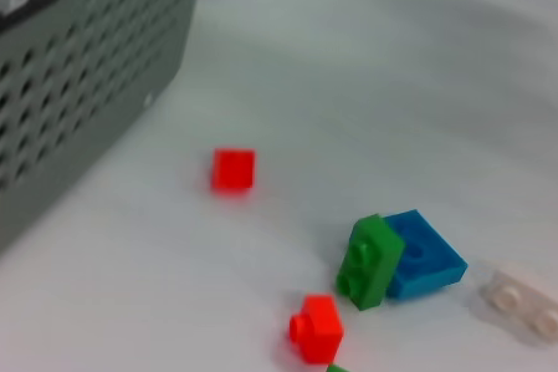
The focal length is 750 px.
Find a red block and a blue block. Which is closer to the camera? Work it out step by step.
Red block: pixel (317, 327), depth ≈ 24.3 cm
Blue block: pixel (430, 265), depth ≈ 28.1 cm
Compare the depths: 24.3 < 28.1
Answer: red block
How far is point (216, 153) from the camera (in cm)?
31.2
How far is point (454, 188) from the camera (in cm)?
34.7
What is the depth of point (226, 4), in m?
0.458
